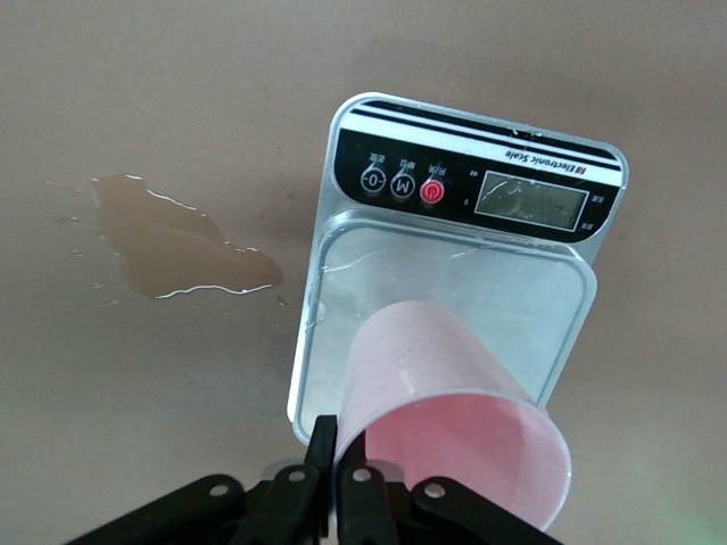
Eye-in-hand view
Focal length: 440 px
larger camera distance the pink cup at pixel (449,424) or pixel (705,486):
pixel (705,486)
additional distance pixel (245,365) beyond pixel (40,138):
6.0 centimetres
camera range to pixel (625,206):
24.2 centimetres
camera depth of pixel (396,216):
22.0 centimetres
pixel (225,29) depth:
20.4 centimetres
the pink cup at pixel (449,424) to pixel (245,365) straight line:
14.7 centimetres
